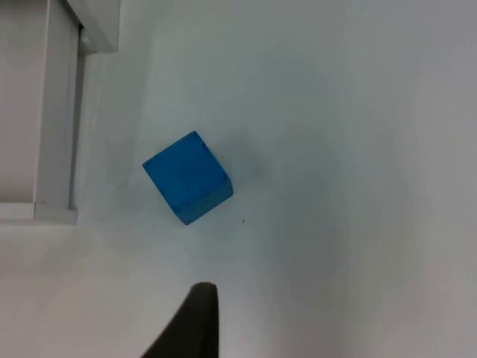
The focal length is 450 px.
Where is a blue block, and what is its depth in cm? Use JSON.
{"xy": [192, 182], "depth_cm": 33.8}
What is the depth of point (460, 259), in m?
0.36
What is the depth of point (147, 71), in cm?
42.1
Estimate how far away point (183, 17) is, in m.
0.43
